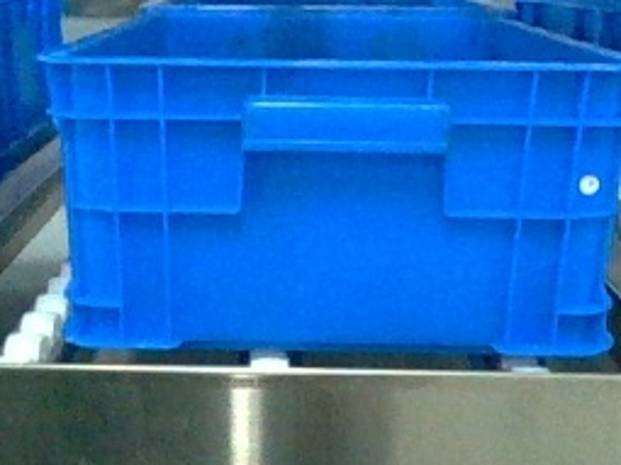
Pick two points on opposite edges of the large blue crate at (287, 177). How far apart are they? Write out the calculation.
Real size ≈ 29.3 cm
Edge pixels: (67, 174), (617, 183)
Size in the image = √((617 - 67)² + (183 - 174)²) = 550 px
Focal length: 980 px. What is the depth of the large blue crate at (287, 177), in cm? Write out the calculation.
Distance from the camera = focal length × real size / size in the image = 980 × 29.3 / 550 = 52.2 cm
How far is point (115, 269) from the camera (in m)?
0.54
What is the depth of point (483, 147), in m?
0.51
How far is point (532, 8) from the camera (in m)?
1.01
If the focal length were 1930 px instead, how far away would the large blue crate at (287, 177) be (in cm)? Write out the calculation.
Distance from the camera = focal length × real size / size in the image = 1930 × 29.3 / 550 = 102.8 cm
